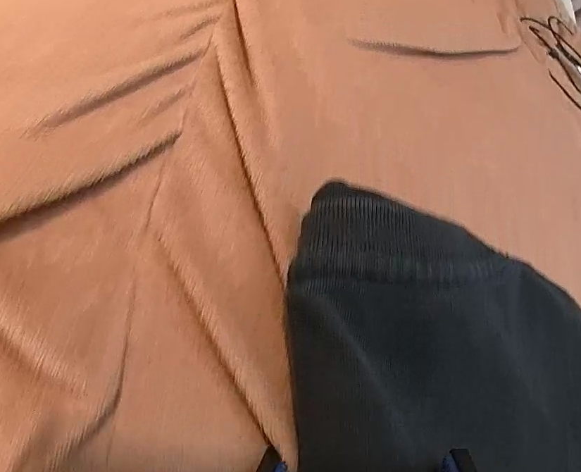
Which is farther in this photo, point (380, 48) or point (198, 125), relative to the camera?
point (380, 48)

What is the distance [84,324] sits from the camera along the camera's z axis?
9.9 cm

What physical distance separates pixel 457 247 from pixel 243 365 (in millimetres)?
91

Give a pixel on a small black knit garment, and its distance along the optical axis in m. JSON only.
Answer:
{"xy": [430, 351], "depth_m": 0.127}

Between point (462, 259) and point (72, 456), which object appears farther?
point (462, 259)

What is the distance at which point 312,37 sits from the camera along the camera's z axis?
0.208 metres

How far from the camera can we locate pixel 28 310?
0.094m

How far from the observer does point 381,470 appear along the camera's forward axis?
94mm

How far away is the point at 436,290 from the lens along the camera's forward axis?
140 mm

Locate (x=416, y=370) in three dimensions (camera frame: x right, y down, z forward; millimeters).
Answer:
(38, 40, 122)

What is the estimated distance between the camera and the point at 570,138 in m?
0.376

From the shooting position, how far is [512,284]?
0.552 ft

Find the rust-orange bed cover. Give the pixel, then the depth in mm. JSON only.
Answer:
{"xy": [43, 140], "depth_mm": 116}

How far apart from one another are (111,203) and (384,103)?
14.5 cm

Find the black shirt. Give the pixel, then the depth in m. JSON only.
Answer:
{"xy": [465, 351], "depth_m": 0.135}

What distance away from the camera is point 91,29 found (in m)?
0.145

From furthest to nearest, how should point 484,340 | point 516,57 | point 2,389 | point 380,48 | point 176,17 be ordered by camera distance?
point 516,57
point 380,48
point 176,17
point 484,340
point 2,389

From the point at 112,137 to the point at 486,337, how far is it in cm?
14.6

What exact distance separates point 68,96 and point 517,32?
0.526 m

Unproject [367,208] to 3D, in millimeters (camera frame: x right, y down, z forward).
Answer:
(25, -10, 145)

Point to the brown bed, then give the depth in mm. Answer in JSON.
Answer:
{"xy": [43, 175], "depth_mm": 111}
